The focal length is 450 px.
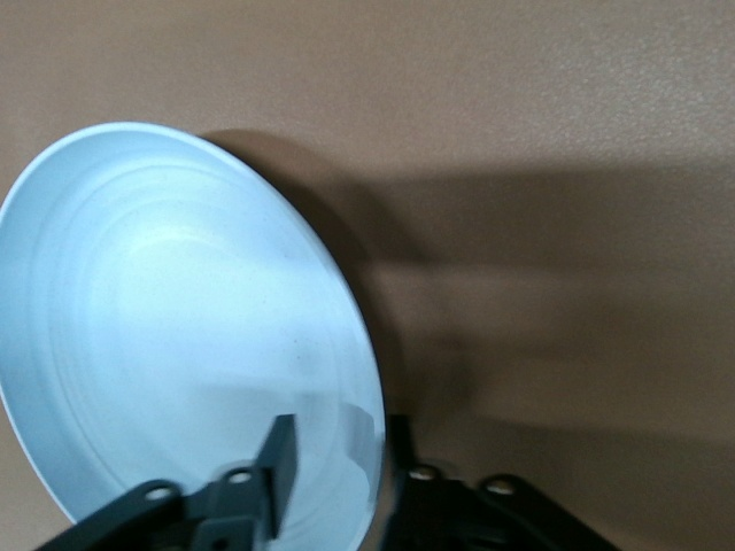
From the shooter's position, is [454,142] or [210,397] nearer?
[454,142]

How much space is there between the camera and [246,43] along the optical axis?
0.157 meters

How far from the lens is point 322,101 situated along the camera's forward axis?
150 millimetres

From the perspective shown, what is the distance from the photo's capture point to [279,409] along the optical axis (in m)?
0.181

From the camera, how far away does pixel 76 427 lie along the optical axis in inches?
8.85

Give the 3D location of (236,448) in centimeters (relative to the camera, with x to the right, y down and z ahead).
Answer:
(-5.9, 7.6, 19.5)

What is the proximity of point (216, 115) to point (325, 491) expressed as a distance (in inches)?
5.99

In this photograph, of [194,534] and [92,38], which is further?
[92,38]

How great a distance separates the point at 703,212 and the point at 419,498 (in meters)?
0.102

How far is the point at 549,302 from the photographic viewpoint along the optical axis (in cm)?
13.5

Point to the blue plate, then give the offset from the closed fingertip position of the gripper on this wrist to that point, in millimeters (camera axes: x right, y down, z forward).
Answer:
(173,323), offset (-76, -40, 31)

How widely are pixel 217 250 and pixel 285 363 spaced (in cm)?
5.2

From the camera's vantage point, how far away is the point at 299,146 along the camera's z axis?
0.157m

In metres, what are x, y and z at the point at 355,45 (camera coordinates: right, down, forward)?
(-0.005, -0.074, 0.141)

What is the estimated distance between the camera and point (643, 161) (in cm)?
11.6

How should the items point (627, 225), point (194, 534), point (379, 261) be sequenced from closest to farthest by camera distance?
point (194, 534)
point (627, 225)
point (379, 261)

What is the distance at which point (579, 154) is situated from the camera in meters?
0.122

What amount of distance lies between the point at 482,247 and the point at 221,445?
146 mm
